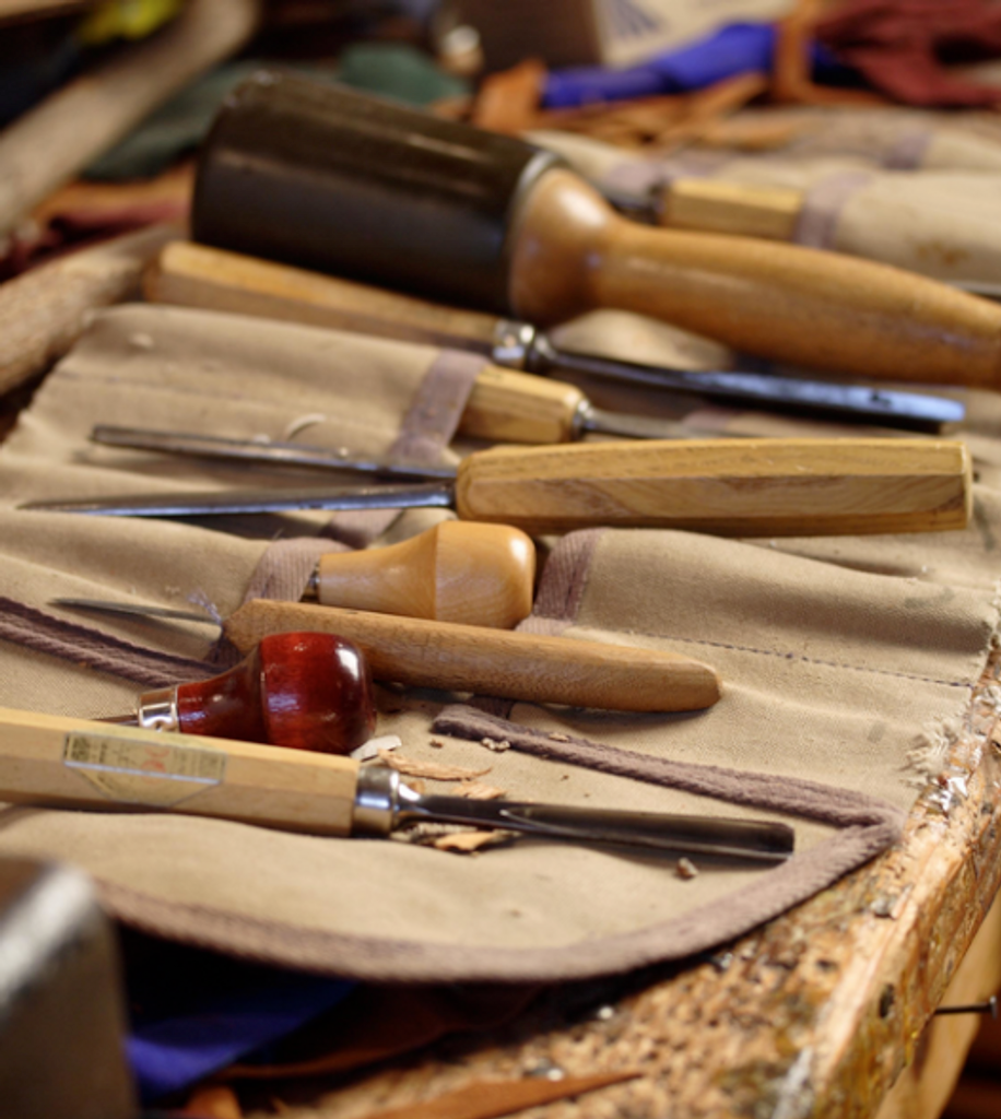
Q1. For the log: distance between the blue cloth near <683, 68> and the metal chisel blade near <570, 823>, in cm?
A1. around 56.3 centimeters

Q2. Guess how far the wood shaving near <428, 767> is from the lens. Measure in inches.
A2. around 15.4 inches

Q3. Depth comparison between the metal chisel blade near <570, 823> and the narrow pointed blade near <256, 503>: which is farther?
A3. the narrow pointed blade

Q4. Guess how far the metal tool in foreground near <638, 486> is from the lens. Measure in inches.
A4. around 17.2 inches

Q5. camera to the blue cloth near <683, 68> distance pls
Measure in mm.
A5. around 838 millimeters

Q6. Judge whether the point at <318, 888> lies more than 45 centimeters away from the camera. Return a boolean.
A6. false

